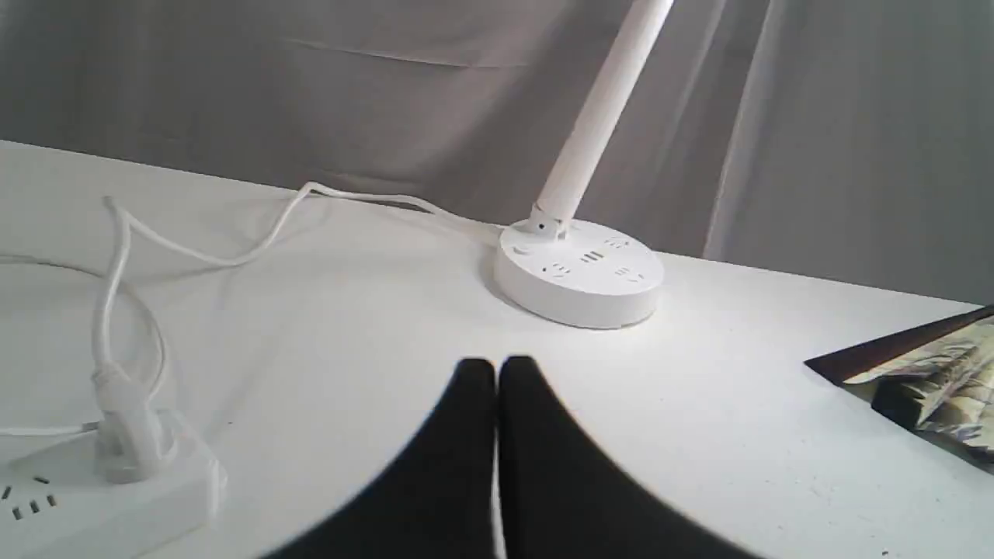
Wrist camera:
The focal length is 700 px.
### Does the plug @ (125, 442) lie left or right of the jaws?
Left

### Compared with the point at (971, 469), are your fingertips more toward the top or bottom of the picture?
Top

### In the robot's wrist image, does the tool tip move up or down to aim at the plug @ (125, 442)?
Down

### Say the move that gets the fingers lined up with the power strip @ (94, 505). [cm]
16.9 centimeters left, 14.1 centimeters down

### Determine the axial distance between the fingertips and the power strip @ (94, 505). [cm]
Around 14.2 centimeters

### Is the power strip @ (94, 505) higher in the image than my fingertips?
No

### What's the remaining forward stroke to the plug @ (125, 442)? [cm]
Around 16.1 centimeters

